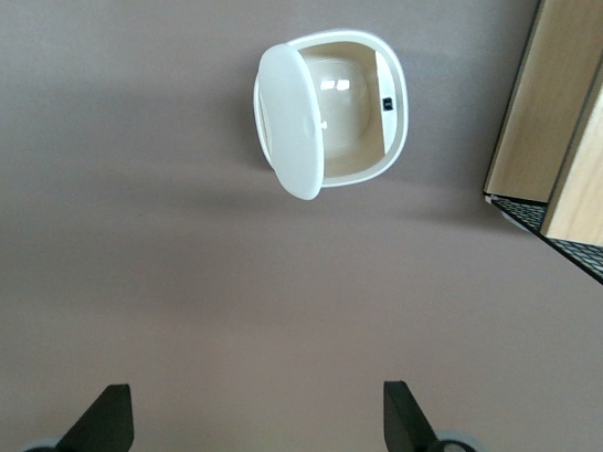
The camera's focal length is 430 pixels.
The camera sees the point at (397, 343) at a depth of 58.8 cm.
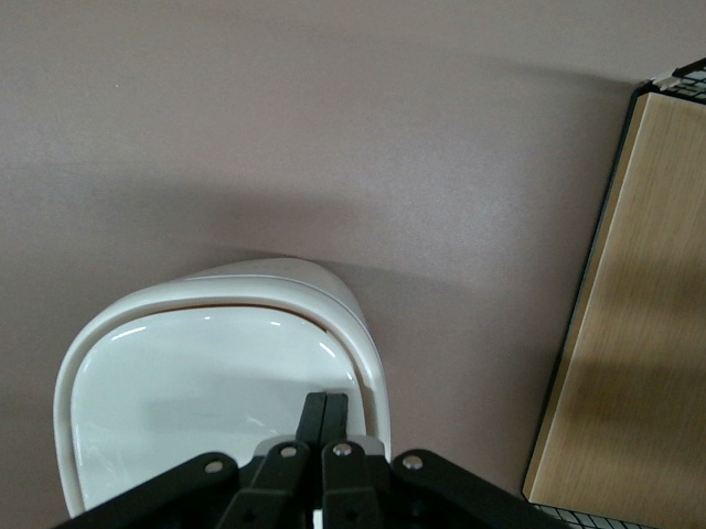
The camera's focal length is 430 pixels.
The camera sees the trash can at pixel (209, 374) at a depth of 15.5 cm.
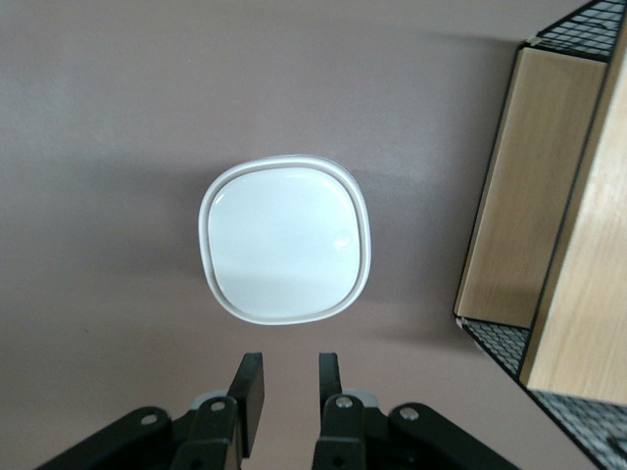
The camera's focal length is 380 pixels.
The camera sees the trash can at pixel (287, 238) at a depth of 29.0 cm.
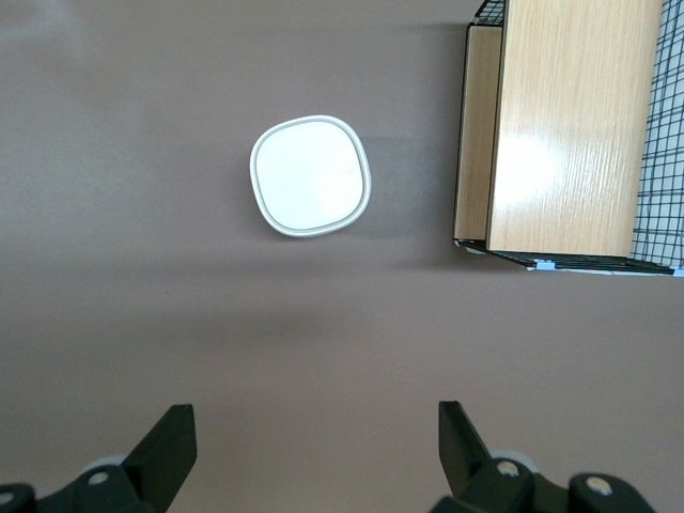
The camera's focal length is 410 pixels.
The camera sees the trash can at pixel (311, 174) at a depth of 45.9 cm.
